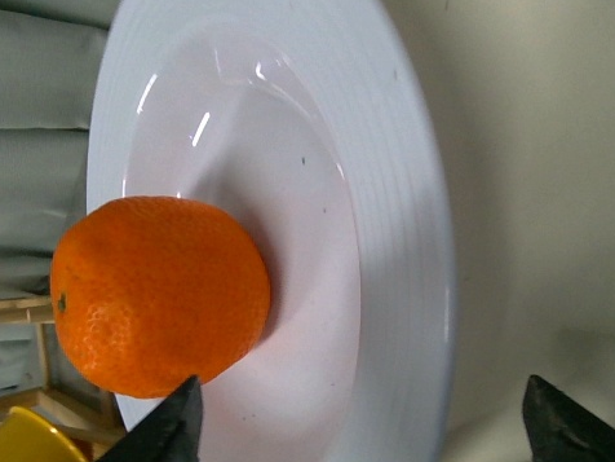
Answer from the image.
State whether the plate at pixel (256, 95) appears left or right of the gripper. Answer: left
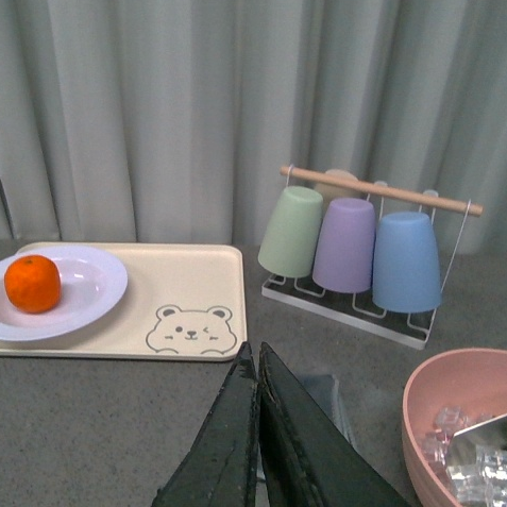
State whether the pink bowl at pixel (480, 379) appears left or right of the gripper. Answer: right
